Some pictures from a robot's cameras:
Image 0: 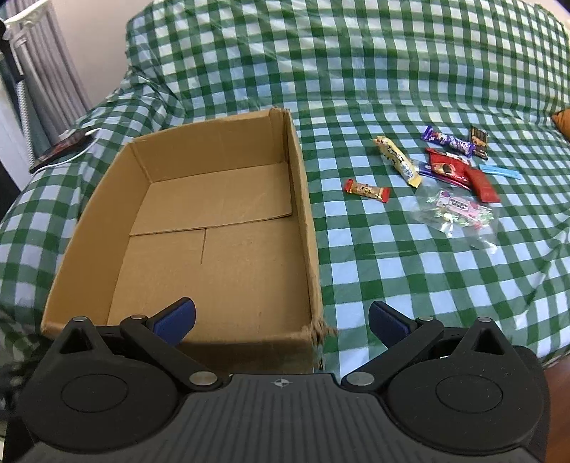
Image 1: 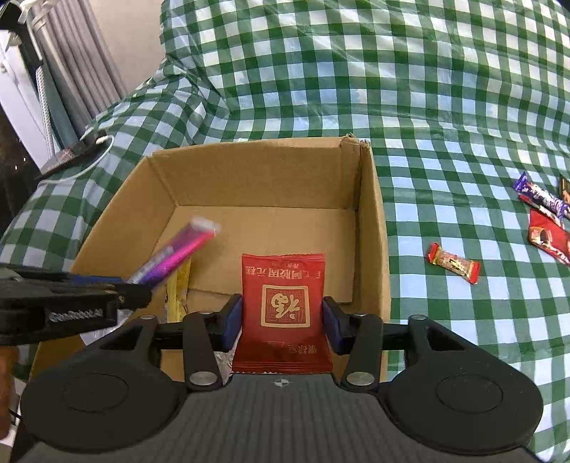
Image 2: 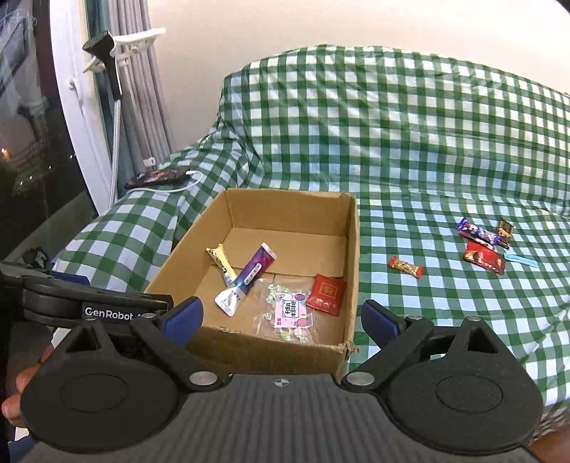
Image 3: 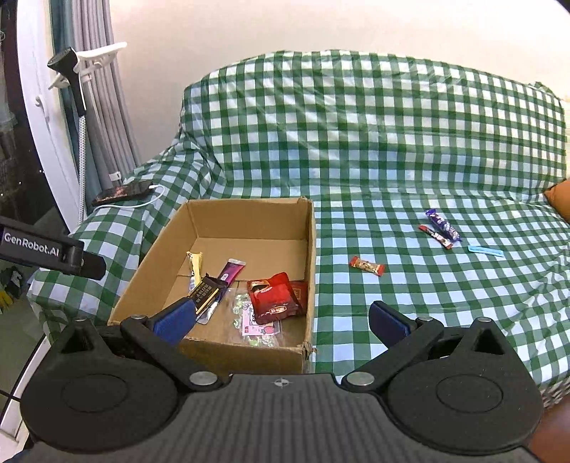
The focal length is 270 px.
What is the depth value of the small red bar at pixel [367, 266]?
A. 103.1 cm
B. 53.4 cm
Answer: B
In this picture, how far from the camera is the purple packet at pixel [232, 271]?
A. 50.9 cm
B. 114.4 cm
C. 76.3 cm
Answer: A
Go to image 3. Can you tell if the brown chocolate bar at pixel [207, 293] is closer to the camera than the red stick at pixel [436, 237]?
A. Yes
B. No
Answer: A
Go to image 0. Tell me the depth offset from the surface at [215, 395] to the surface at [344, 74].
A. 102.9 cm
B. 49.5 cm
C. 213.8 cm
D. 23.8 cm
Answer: B
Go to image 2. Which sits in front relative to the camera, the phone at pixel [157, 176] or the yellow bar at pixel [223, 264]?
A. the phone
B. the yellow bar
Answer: B
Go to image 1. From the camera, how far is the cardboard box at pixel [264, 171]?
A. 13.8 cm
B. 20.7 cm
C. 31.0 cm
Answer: C
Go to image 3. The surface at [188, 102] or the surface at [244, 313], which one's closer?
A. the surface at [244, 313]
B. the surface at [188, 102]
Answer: A
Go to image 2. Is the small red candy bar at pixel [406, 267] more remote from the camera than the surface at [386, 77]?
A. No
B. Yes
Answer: A
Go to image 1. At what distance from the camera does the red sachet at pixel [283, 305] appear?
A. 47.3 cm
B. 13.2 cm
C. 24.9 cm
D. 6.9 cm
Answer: B
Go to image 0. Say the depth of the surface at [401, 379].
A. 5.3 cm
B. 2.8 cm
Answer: A
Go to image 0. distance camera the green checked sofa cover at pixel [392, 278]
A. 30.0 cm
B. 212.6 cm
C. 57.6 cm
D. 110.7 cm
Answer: A
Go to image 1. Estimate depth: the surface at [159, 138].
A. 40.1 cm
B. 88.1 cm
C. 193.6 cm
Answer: A
